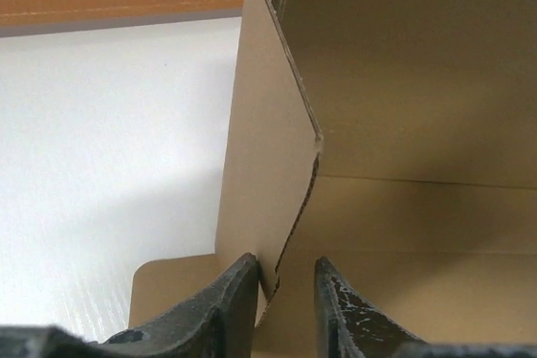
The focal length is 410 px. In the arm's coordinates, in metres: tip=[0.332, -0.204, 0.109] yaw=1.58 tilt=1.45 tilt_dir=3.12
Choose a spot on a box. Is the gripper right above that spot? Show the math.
Box: pixel (435, 164)
Going straight down, the gripper lands at: (249, 336)
Error right in the image ≈ 0.118 m
Error up in the image ≈ 0.121 m
Image right, in the arm's axes = (cos(yaw), sin(yaw)) = (cos(1.58), sin(1.58)) = (-0.009, 1.000)
Image up, in the arm's axes = (-sin(yaw), cos(yaw)) = (-1.000, -0.009)
Move = error right × image right + error up × image up = 0.118 × (-0.009, 1.000) + 0.121 × (-1.000, -0.009) = (-0.122, 0.117) m
Target = tip + move = (0.332, -0.204) + (-0.122, 0.117) = (0.210, -0.087) m
Distance to move = √((-0.122)² + 0.117²) = 0.169 m
Lined up (within 0.02 m)? 0.169 ≥ 0.02, so no
